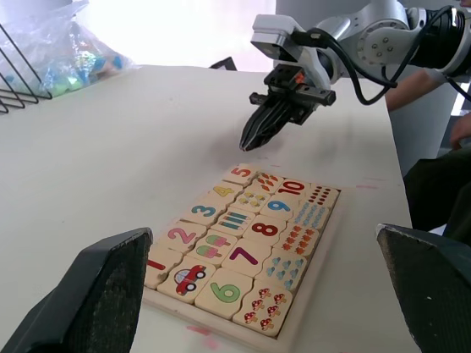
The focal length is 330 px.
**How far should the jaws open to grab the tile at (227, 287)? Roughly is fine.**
1 inch

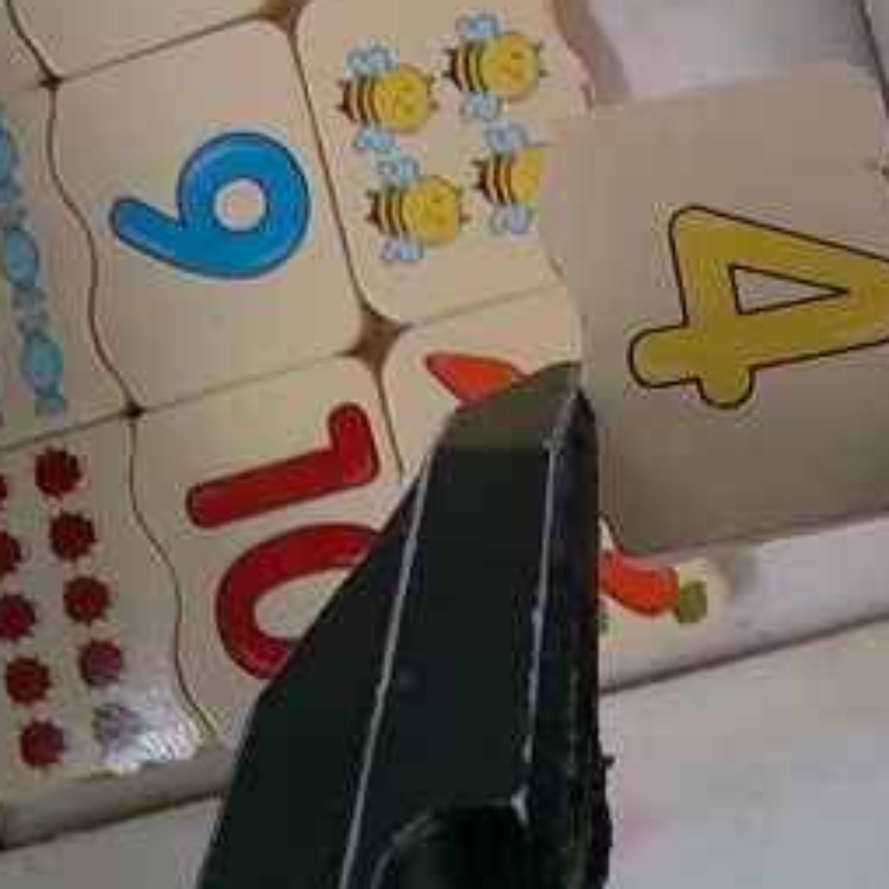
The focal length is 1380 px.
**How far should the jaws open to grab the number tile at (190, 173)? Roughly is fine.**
1 inch

